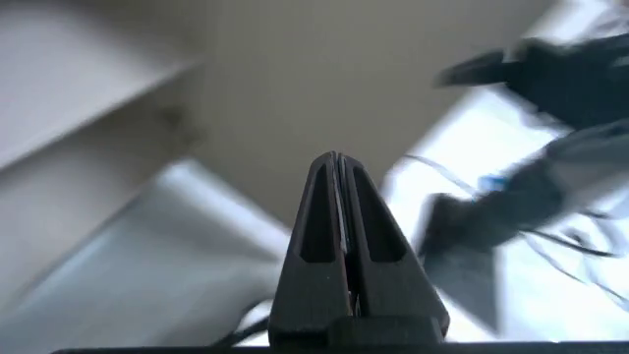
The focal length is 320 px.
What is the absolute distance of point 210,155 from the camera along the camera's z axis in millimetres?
716

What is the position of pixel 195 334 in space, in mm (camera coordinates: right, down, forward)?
(-254, 327, 679)

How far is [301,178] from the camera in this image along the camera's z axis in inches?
26.80

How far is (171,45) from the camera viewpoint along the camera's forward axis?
0.51 meters

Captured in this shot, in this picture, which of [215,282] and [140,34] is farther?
[215,282]

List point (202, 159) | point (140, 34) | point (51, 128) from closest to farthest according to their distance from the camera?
point (51, 128)
point (140, 34)
point (202, 159)

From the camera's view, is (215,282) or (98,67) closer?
(98,67)

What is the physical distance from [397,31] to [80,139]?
613 millimetres

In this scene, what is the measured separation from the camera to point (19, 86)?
0.36 meters

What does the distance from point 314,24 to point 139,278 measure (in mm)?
616

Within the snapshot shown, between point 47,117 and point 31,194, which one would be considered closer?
point 47,117

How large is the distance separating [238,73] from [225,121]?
117 millimetres

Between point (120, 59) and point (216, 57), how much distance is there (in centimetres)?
14.7

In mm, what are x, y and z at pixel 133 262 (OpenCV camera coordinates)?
(-393, 175, 690)

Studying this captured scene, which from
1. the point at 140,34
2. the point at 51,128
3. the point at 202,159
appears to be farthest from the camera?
the point at 202,159

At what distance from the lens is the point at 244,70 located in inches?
21.15

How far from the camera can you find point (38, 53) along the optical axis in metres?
0.40

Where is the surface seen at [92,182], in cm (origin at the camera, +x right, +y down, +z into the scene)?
(-41.0, 0.2, 58.8)

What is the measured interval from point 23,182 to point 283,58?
0.48m

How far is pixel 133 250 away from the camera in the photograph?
0.70 meters

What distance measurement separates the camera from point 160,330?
2.139 ft

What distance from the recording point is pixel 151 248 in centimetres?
72.3

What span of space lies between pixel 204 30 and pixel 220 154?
0.857 ft
